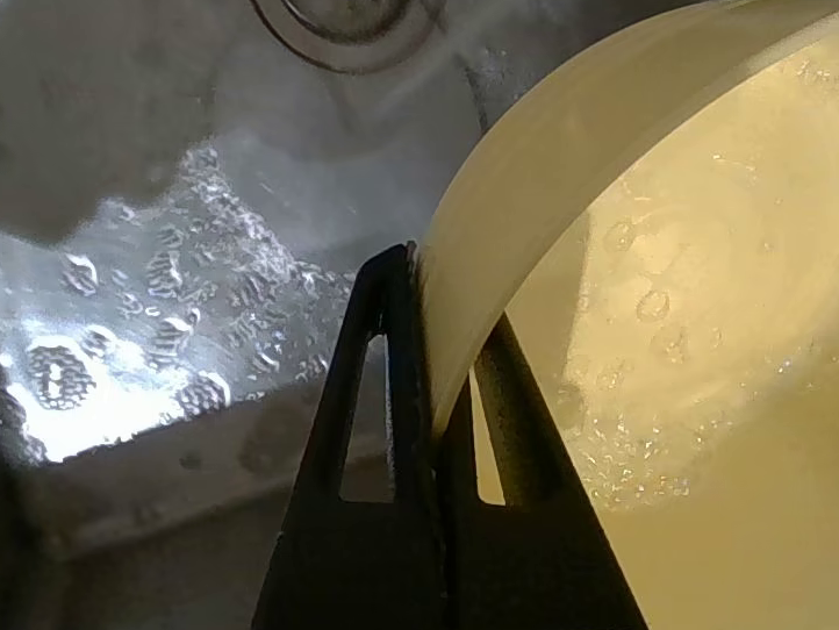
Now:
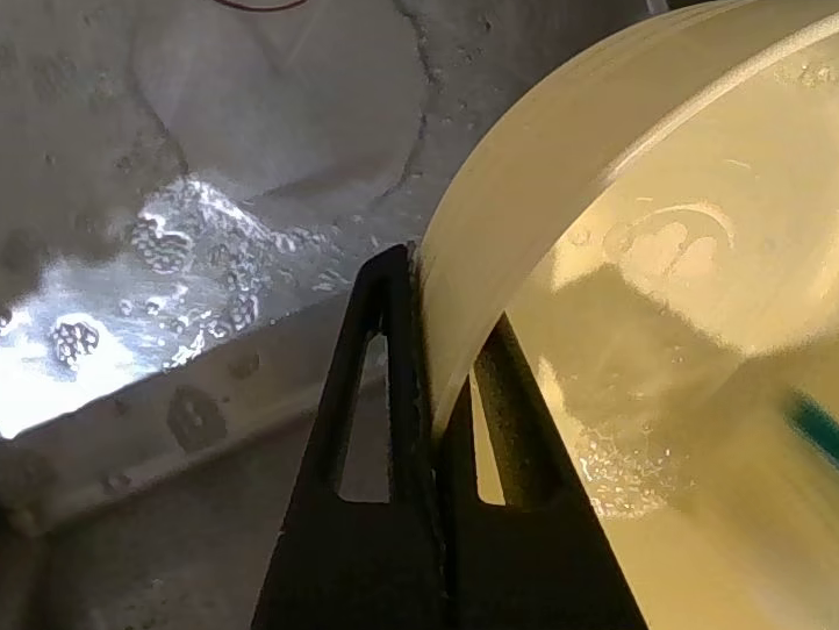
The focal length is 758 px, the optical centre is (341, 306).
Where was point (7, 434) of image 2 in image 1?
[52, 458]
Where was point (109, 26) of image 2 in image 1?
[193, 70]
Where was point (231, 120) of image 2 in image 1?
[299, 174]
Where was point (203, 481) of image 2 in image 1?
[232, 527]
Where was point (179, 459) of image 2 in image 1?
[209, 500]
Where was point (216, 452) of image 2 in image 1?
[246, 497]
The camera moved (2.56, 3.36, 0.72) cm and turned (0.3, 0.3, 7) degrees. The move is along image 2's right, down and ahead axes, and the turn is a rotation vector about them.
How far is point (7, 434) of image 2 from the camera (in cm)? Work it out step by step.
Same point in image 1: (52, 458)
Lens distortion: small
Without the rotation = (52, 458) rotated by (-0.3, -0.3, -7) degrees = (68, 497)
Parallax in y = 497 − 434 = 63 px
Pixels from centre = 497 − 306 = 191 px
Depth = (focal length × move down − pixels from centre × move ahead) / parallax = (758 × 3.36 − 191 × 0.72) / 63 = (2546.88 − 137.52) / 63 = 2409.36 / 63 = 38.2 cm
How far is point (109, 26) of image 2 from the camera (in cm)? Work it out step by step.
Same point in image 1: (193, 70)
Lens distortion: small
Without the rotation = (193, 70) rotated by (-0.3, -0.3, -7) degrees = (162, 94)
Parallax in y = 94 − 26 = 68 px
Pixels from centre = 94 − 306 = -212 px
Depth = (focal length × move down − pixels from centre × move ahead) / parallax = (758 × 3.36 − (-212) × 0.72) / 68 = (2546.88 − (-152.64)) / 68 = 2699.52 / 68 = 39.7 cm
